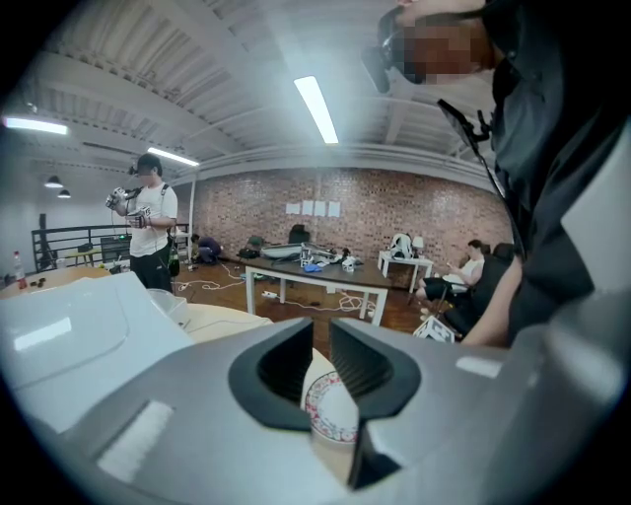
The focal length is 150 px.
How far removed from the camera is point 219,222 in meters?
3.472

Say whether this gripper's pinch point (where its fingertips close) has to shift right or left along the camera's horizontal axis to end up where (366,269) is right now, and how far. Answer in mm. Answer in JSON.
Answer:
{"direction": "right", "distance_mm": 444}

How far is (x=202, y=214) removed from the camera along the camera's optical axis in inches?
141.11

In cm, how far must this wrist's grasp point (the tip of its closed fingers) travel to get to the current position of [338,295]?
233.3

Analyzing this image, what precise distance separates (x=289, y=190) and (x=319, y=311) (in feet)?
7.908

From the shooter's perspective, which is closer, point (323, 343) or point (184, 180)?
point (323, 343)

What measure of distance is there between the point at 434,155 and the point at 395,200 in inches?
41.94

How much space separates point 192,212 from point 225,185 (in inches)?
58.67

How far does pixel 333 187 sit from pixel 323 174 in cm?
35.8

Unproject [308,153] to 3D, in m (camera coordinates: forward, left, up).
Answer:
(2.627, 0.172, 1.839)

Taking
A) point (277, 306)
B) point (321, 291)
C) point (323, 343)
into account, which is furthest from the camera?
point (321, 291)

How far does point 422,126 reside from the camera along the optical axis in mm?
1718

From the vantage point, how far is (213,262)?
319.0cm

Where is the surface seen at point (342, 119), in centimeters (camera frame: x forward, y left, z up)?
(196.1, -41.5, 206.9)

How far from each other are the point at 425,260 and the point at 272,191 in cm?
320.9

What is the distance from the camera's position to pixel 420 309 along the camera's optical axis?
195.0 centimetres

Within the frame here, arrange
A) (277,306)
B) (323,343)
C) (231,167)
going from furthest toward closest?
(231,167) → (277,306) → (323,343)

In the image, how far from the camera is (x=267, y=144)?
2.901 m

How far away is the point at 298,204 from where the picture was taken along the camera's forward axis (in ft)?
9.795

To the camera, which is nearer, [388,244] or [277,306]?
[277,306]

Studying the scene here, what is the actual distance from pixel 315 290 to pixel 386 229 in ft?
5.694

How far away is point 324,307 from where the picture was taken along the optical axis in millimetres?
1934

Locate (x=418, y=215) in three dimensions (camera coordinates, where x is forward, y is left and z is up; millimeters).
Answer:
(2527, -1960, 619)

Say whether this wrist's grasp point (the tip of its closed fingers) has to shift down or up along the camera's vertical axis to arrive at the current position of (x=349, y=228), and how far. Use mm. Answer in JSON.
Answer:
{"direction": "up", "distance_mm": 424}

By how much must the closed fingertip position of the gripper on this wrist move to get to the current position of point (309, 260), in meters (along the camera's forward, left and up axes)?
(1.150, 0.075, -0.060)

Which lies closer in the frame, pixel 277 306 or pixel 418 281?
pixel 277 306

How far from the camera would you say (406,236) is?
2.145 meters
